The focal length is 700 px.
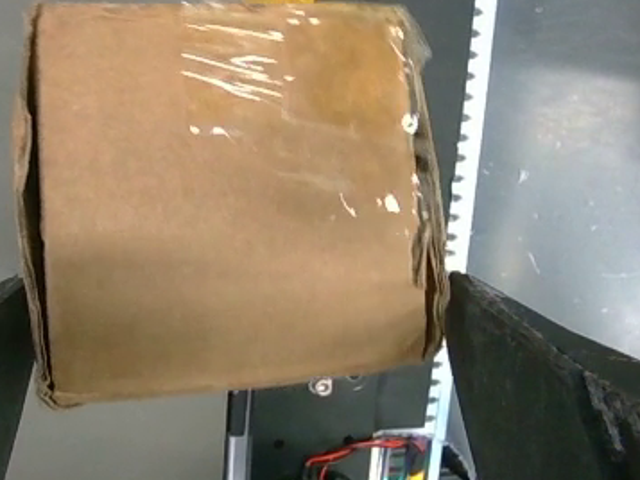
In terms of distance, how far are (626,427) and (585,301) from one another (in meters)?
0.373

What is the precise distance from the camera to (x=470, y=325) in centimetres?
13.6

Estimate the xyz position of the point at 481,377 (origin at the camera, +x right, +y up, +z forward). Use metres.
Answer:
(0.028, -0.024, 0.131)

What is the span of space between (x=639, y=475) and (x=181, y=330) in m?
0.069

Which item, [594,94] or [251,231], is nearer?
[251,231]

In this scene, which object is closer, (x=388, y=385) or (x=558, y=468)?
(x=558, y=468)

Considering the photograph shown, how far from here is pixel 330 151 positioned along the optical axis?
12.7 centimetres

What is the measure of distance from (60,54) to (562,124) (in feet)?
1.116

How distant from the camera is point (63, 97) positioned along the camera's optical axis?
11.3 centimetres

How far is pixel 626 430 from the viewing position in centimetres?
8.3

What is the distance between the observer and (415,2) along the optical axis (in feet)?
1.178

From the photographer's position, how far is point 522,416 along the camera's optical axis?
0.368 ft

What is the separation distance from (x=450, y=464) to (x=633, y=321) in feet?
0.461

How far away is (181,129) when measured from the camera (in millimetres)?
118

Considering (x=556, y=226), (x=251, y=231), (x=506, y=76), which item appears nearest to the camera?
(x=251, y=231)

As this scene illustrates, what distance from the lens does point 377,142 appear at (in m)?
0.129

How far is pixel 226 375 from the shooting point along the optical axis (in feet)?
0.395

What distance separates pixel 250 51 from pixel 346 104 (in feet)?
0.066

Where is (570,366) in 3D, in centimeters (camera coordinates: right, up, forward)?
(3.3, -1.7, 9.8)

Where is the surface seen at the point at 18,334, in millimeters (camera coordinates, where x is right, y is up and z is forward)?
(-59, -18, 132)

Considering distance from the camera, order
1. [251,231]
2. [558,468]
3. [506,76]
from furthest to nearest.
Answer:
[506,76], [251,231], [558,468]

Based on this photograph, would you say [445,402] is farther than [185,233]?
Yes
